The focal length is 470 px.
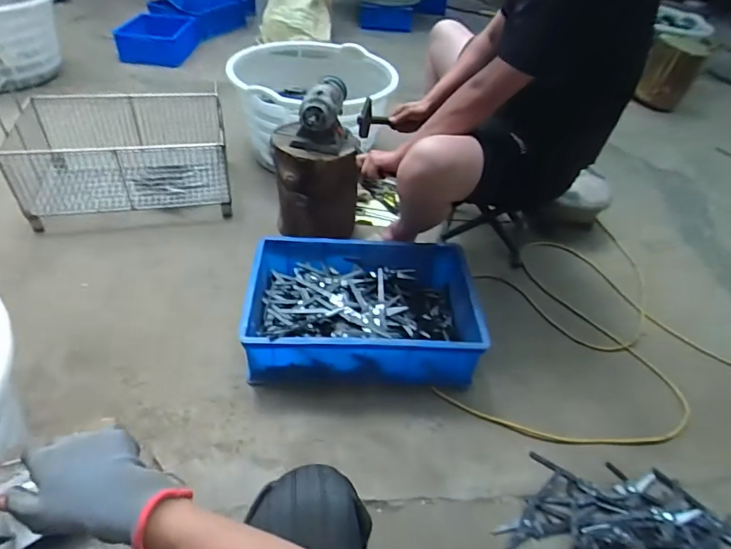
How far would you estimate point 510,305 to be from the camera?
50.28 inches

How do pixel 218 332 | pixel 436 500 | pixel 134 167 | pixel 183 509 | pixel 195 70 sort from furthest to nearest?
pixel 195 70
pixel 134 167
pixel 218 332
pixel 436 500
pixel 183 509

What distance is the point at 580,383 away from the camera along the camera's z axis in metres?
1.090

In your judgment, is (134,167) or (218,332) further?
(134,167)

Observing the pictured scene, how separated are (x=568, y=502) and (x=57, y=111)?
178.8 centimetres

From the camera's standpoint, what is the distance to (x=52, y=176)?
1.350m

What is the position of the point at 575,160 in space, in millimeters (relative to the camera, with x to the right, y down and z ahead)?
(514, -280, 1149)

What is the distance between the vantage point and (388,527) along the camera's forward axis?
2.754 ft

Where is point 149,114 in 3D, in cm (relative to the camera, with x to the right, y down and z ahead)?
(-72.7, -53.8, 158.1)

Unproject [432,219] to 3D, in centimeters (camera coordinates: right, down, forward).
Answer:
(15.6, -12.9, 109.2)

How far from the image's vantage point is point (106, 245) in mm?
1352

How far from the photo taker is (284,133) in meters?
1.238

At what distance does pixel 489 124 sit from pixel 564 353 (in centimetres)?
66.0

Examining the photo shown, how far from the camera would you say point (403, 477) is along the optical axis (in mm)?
895

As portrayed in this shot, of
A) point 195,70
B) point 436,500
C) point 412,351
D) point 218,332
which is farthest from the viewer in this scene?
point 195,70

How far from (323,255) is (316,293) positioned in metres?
0.140

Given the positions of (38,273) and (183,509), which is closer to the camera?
(183,509)

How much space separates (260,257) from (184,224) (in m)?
0.452

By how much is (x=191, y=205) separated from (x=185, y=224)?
0.063 meters

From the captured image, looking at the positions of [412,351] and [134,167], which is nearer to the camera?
[412,351]

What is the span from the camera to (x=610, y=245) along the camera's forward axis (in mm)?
1429

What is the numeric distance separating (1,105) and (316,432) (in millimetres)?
1348

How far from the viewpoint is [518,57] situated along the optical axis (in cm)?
118.5
